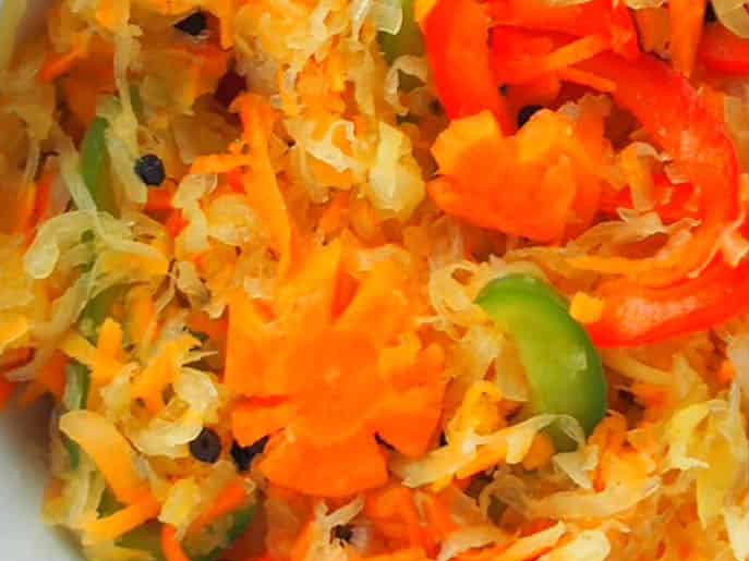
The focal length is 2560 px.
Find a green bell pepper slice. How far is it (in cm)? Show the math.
Location: (79, 368)
Edges: (72, 467), (100, 290)
Size in pixels = √((100 - 72)² + (467 - 290)²) = 179 px
True size ≈ 2.7 cm
Distance = focal length · true size / size in pixels = 2560 · 2.7 / 179 = 38.6 cm
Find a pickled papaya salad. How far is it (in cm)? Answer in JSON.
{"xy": [438, 232], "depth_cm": 39.7}
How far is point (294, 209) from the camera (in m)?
0.393
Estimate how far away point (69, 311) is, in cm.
39.0
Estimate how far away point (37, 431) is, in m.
0.403
